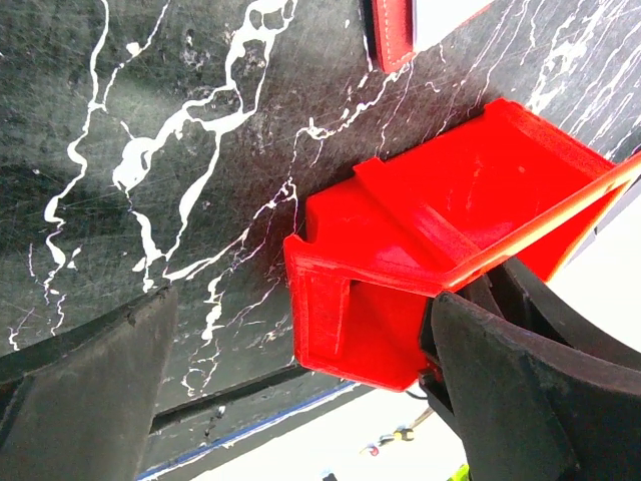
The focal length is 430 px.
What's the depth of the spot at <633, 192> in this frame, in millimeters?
Estimated at 565 mm.
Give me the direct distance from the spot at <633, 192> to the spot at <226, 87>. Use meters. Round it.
The distance is about 0.61 m.
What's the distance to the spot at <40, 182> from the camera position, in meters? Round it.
Around 0.13 m.
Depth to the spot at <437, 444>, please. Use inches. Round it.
That's 46 in.
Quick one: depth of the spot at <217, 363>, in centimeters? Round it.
Roughly 27 cm from the viewpoint.
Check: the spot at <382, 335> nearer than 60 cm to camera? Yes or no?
yes
